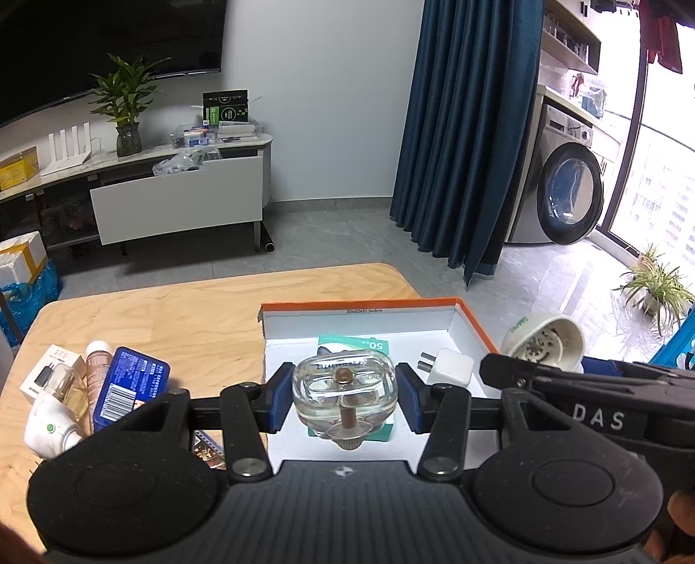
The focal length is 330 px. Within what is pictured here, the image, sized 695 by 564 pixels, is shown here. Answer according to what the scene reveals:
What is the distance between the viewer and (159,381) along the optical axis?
25.2 centimetres

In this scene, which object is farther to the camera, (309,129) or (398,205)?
(398,205)

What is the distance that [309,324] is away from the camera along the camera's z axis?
349 millimetres

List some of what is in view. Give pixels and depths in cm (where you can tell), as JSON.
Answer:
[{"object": "orange-edged box", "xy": [361, 304], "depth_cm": 35.1}, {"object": "wooden table", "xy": [174, 317], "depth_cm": 36.8}, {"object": "pinkish tube", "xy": [97, 369], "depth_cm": 24.7}, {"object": "white lamp socket", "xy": [543, 343], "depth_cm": 16.1}, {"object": "clear glass bottle", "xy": [344, 388]}, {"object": "small white carton", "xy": [46, 371]}]

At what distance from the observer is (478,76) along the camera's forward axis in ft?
3.048

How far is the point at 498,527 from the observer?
4.0 centimetres

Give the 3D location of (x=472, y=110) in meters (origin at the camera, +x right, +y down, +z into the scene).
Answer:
(0.476, -0.704, 1.014)

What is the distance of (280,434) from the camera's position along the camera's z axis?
259 mm

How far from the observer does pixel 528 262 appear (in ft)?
4.978

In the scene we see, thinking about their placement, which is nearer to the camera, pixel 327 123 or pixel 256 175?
pixel 256 175

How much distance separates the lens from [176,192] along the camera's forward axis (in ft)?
3.003

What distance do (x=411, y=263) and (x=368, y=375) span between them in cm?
124.8

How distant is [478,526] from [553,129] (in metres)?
1.819

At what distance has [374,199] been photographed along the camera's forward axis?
1753 mm

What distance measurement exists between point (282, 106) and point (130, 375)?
1408mm

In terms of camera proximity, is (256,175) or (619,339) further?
(619,339)

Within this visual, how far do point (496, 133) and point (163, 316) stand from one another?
3.789 ft

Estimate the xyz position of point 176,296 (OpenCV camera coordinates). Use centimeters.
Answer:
(-23.4, -0.1, 40.2)
